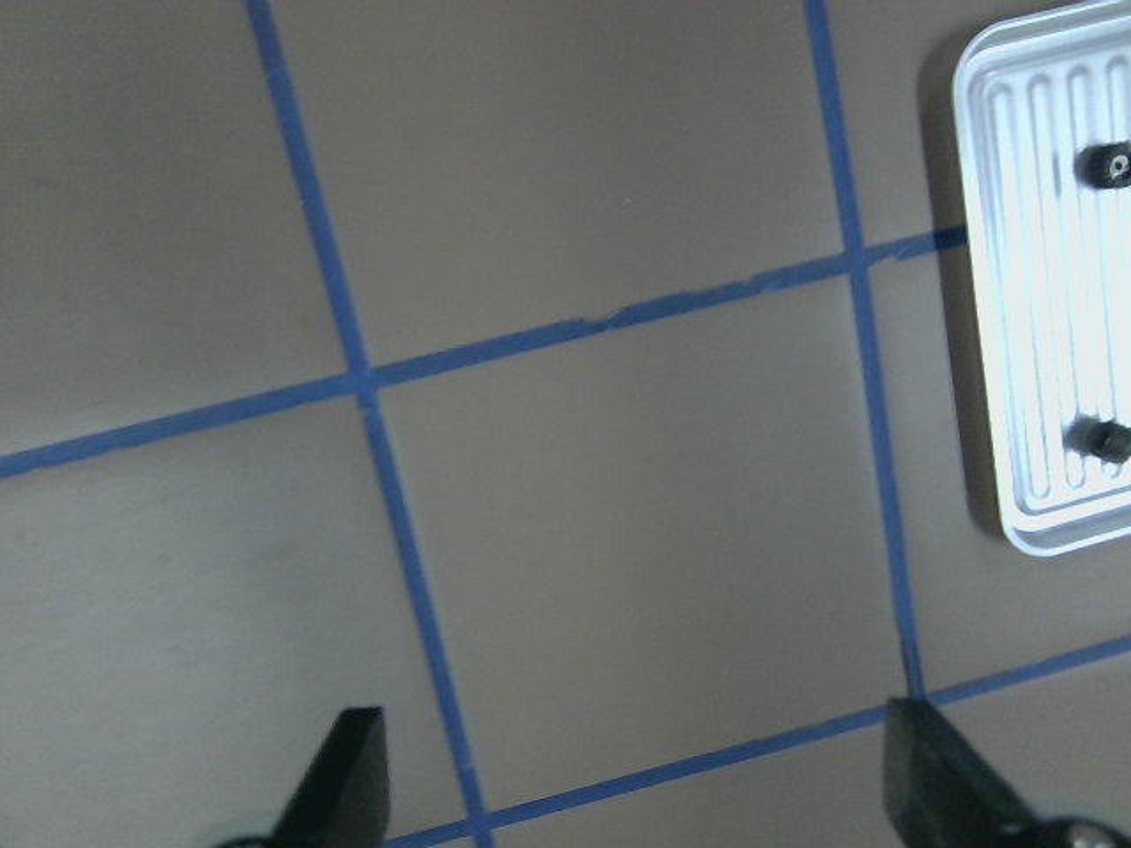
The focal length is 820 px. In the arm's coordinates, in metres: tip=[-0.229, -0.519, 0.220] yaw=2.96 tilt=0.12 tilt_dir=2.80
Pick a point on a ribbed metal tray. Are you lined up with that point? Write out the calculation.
Ribbed metal tray: pixel (1043, 83)
Where the gripper would land: (538, 484)
Offset right in the picture ≈ 0.237 m
Offset up in the picture ≈ 0.180 m
Picture right, in the arm's axes = (cos(yaw), sin(yaw)) = (cos(2.96), sin(2.96)) = (-0.984, 0.181)
Picture up, in the arm's axes = (-sin(yaw), cos(yaw)) = (-0.181, -0.984)
Move = offset right × picture right + offset up × picture up = 0.237 × (-0.984, 0.181) + 0.180 × (-0.181, -0.984) = (-0.266, -0.134) m
Goal = tip + move = (-0.229, -0.519) + (-0.266, -0.134) = (-0.495, -0.653) m
Length of the move = √((-0.266)² + (-0.134)²) = 0.298 m
Lined up (within 0.02 m)? 0.298 ≥ 0.02, so no
